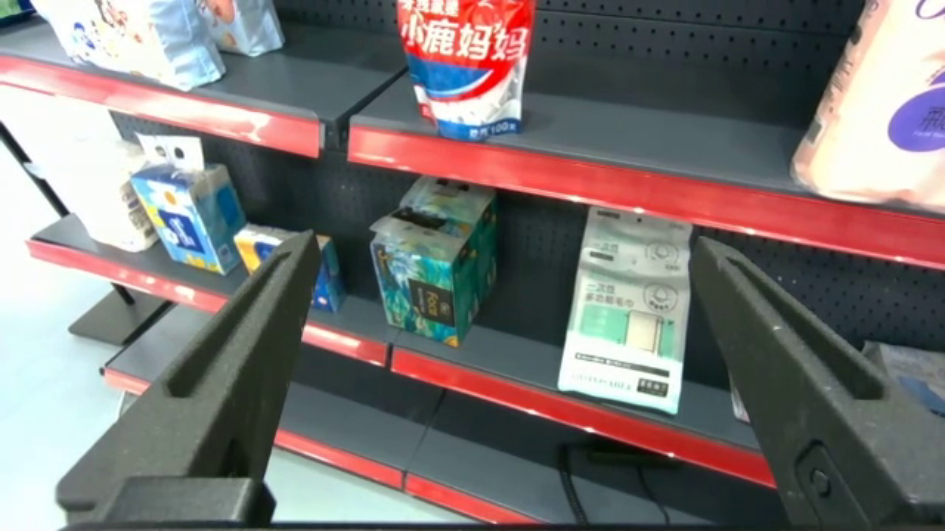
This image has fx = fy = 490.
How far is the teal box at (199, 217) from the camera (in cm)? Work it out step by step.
True size ≈ 18.9 cm
Edge pixels: (175, 168), (226, 271)
Size in the image = √((226 − 175)² + (271 − 168)²) = 115 px
Depth = focal length × true size / size in the image = 490 × 18.9 / 115 = 80.5 cm
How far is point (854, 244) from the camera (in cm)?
41.7
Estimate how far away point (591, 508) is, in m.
0.916
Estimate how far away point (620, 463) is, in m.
0.980
